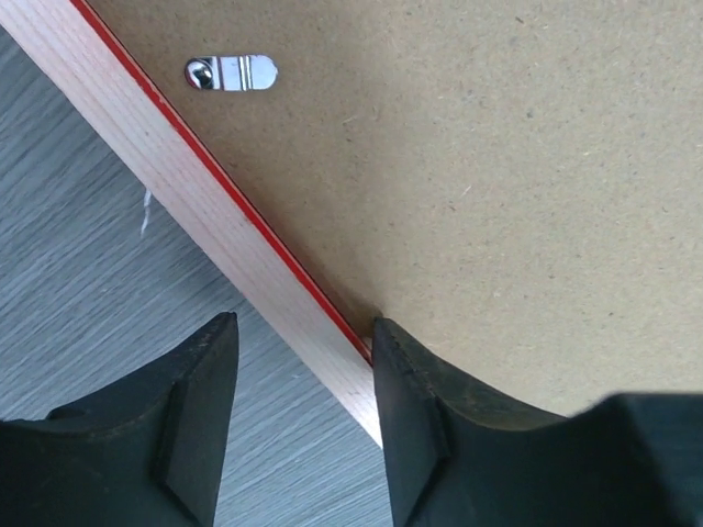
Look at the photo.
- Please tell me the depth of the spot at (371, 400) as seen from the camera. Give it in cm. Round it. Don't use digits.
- Fifteen centimetres
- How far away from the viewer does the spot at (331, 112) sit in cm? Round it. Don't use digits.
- Twelve centimetres
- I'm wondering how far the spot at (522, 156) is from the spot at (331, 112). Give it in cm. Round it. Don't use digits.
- Five centimetres
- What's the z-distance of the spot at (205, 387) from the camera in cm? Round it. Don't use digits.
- Ten centimetres
